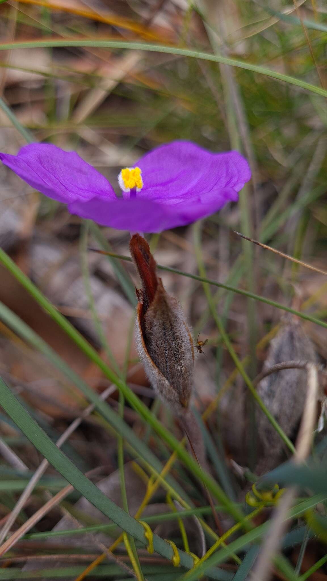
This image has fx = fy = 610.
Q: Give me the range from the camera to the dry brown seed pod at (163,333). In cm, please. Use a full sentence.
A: The dry brown seed pod at (163,333) has a depth from the camera of 11.0 centimetres.
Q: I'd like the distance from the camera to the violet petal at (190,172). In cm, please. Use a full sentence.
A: From the viewpoint of this photo, the violet petal at (190,172) is 12.8 centimetres away.
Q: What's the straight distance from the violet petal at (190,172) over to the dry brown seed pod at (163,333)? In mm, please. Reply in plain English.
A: Straight-line distance, the violet petal at (190,172) to the dry brown seed pod at (163,333): 38 millimetres.
